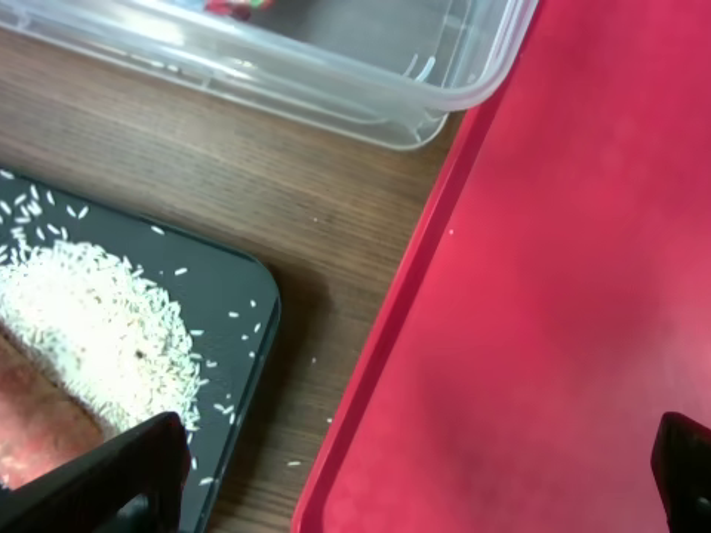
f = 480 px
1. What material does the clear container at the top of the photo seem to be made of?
Clear plastic
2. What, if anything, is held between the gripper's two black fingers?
Nothing
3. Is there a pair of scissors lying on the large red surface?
No
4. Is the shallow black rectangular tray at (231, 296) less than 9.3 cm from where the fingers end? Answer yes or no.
No.
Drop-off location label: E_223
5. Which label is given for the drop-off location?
E_223
